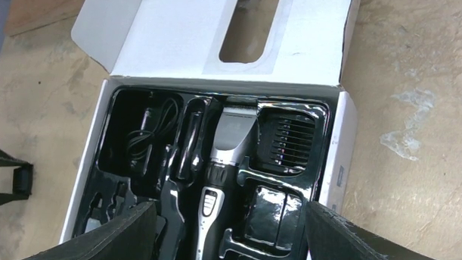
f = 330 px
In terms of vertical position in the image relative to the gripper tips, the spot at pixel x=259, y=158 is further up.
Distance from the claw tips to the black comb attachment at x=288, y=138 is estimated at 5 inches.
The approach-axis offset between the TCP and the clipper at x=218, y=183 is 4 inches.
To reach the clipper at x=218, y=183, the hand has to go left.
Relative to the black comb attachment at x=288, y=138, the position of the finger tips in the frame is lower.
